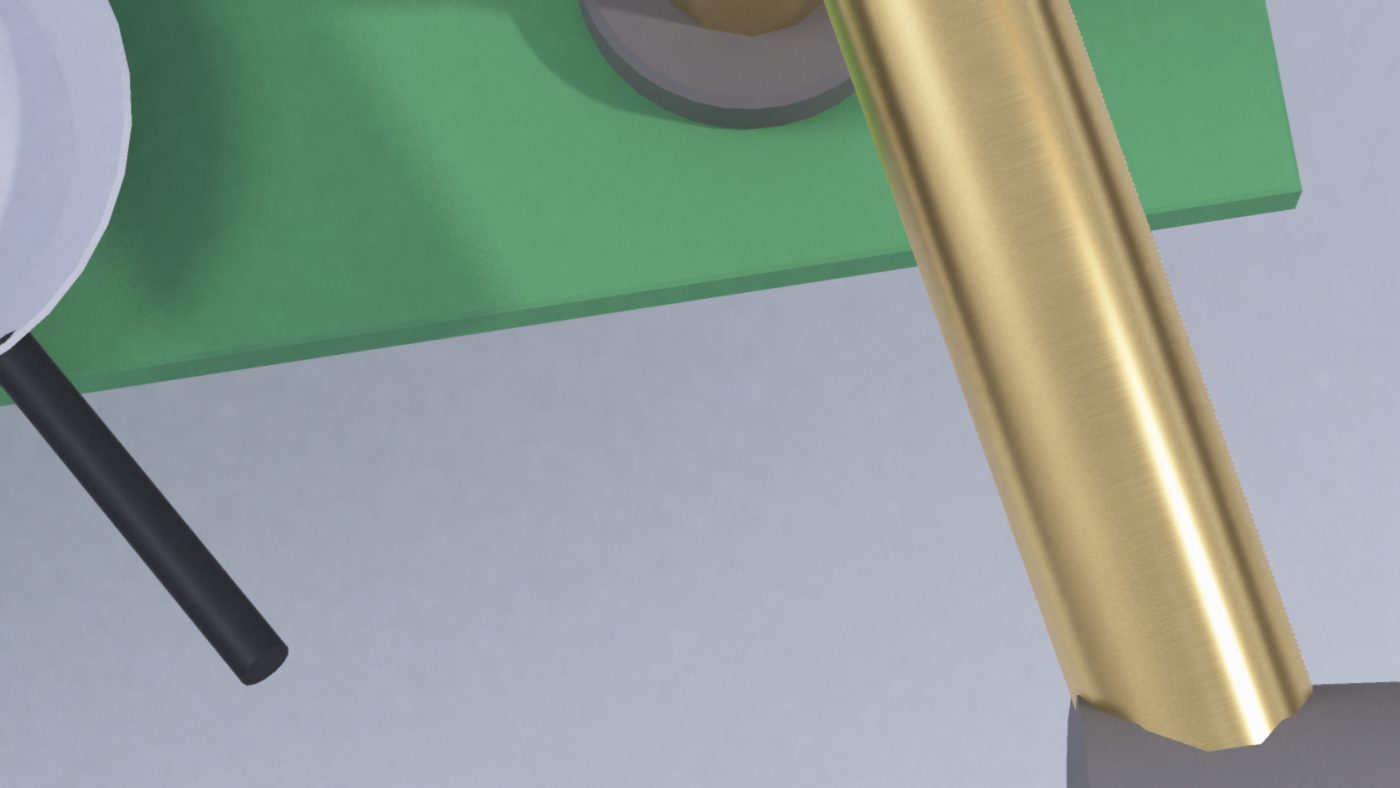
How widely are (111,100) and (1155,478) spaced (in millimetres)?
495

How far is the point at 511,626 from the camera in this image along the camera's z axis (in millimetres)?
2837

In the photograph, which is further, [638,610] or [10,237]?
[638,610]

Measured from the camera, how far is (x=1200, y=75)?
2.100m

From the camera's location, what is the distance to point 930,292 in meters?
1.821

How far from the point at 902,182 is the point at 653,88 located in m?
0.281

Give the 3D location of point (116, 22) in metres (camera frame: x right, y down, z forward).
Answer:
(-0.230, -0.146, 2.057)

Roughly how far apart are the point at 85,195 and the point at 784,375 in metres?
0.861

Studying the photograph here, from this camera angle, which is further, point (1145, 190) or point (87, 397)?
point (87, 397)

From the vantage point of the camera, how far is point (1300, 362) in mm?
2874

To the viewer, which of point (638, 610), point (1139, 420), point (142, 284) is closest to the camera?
point (1139, 420)

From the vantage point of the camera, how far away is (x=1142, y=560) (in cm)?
178.6

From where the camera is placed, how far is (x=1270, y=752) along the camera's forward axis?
1784mm

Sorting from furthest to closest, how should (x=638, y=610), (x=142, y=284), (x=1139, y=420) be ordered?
(x=638, y=610), (x=142, y=284), (x=1139, y=420)

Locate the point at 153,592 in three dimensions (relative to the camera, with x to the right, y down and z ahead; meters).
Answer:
(-0.297, 0.108, 2.841)

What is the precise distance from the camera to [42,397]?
6.613 ft

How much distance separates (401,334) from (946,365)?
0.829 m

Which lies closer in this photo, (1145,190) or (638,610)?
(1145,190)

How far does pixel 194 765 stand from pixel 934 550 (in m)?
0.418

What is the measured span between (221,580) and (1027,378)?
35.7cm

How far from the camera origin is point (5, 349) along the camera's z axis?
2025 millimetres

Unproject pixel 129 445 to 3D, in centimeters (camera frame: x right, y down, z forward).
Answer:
(-31.2, 2.8, 286.1)

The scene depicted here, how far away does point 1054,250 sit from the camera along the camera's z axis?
178.8 centimetres
